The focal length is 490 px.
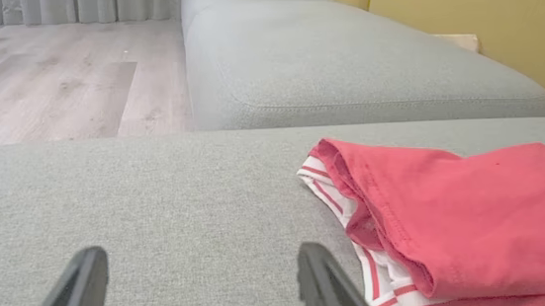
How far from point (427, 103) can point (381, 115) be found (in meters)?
0.076

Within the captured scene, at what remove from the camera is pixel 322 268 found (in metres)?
0.096

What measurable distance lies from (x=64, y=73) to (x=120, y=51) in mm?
495

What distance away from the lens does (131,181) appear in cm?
40.1

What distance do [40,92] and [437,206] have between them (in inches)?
79.79

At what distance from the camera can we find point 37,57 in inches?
102.39

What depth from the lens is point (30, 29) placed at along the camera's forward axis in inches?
136.02

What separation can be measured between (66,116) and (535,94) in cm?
143.1

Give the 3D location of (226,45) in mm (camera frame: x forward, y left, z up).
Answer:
(1084, 104, 231)

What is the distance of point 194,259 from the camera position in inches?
11.88

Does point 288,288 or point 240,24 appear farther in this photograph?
point 240,24

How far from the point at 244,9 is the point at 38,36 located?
229.0 centimetres

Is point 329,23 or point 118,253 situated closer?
point 118,253

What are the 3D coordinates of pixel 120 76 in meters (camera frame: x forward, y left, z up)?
(2.232, 0.708, 0.359)

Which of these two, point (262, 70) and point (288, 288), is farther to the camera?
point (262, 70)

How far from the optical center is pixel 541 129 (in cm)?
54.8

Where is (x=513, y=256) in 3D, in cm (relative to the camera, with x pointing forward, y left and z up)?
(27.1, -12.7, -5.6)

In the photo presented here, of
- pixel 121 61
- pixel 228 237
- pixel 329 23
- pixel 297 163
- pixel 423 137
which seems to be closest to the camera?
pixel 228 237

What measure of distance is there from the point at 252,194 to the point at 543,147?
0.768 feet

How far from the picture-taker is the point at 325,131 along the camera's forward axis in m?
0.536

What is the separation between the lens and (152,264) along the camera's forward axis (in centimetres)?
29.6

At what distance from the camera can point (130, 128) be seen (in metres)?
1.611

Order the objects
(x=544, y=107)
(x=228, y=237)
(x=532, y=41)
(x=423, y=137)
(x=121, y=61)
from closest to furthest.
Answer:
1. (x=228, y=237)
2. (x=423, y=137)
3. (x=544, y=107)
4. (x=532, y=41)
5. (x=121, y=61)
